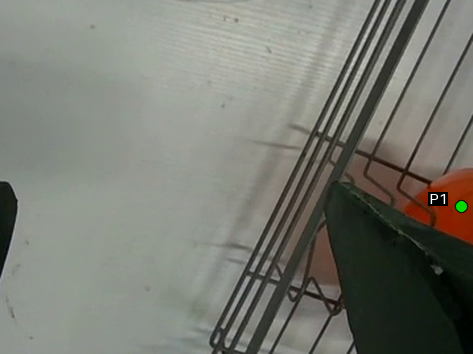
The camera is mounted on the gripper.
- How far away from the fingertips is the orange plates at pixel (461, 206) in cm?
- 21.8 centimetres.
